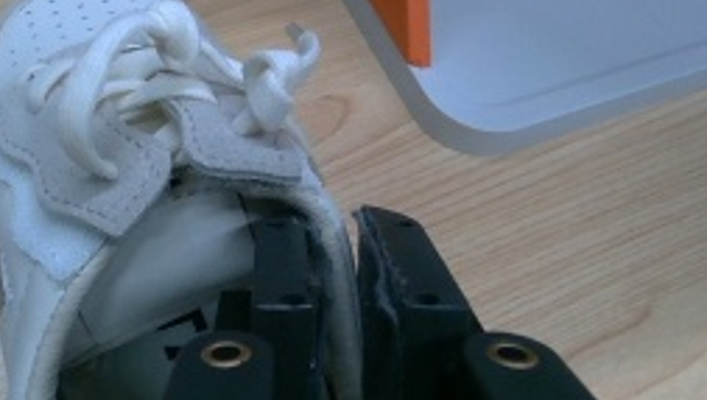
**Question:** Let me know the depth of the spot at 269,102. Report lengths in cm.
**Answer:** 10.7

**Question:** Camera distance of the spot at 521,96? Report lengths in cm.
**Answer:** 19.6

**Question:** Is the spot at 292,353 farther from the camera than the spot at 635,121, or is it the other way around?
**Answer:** spot at 635,121

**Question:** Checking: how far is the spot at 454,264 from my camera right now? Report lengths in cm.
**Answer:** 17.4

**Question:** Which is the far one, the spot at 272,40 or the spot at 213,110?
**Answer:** spot at 272,40

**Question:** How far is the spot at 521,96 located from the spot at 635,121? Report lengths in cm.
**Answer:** 4.4

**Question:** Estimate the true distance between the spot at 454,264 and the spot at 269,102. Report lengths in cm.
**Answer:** 8.7

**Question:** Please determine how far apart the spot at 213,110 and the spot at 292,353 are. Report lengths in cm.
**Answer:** 4.8

